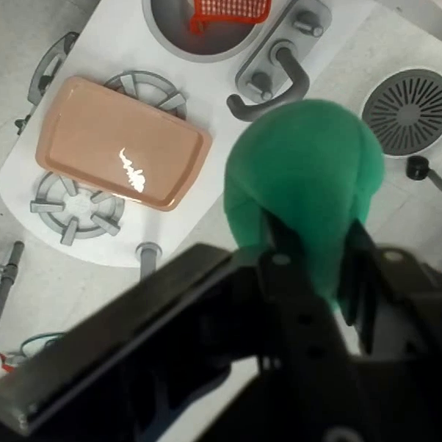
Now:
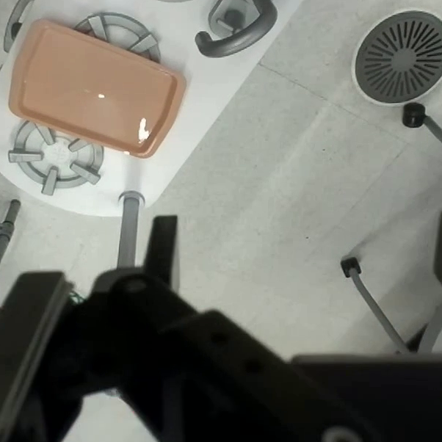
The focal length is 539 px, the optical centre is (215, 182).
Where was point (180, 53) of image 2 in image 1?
[207, 111]
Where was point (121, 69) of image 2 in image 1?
[149, 125]
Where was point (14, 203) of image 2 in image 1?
[17, 244]
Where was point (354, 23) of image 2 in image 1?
[363, 78]
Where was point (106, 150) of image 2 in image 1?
[128, 202]
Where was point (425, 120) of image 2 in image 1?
[429, 173]
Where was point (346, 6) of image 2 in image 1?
[355, 62]
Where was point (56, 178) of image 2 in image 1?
[76, 228]
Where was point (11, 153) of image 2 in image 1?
[33, 203]
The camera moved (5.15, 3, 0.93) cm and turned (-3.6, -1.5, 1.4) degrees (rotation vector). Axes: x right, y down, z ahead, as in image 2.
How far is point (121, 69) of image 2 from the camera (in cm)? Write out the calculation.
Match in image 1: (149, 125)
Lens distortion: small
Without the rotation = (149, 125) rotated by (3.6, 1.5, -1.4) degrees = (161, 92)
Disparity in x = 161 - 121 = 40 px
Pixels from centre = 161 - 215 = -54 px
Depth = (focal length · move right - pixels from centre · move ahead) / disparity = (539 · 5.15 - (-54) · 0.93) / 40 = (2775.85 - (-50.22)) / 40 = 2826.07 / 40 = 70.7 cm
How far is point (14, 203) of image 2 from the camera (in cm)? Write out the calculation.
Match in image 1: (17, 244)
Lens distortion: small
Without the rotation = (17, 244) rotated by (3.6, 1.5, -1.4) degrees = (35, 214)
Disparity in x = 35 - 14 = 21 px
Pixels from centre = 35 - 215 = -180 px
Depth = (focal length · move right - pixels from centre · move ahead) / disparity = (539 · 5.15 - (-180) · 0.93) / 21 = (2775.85 - (-167.4)) / 21 = 2943.25 / 21 = 140.2 cm
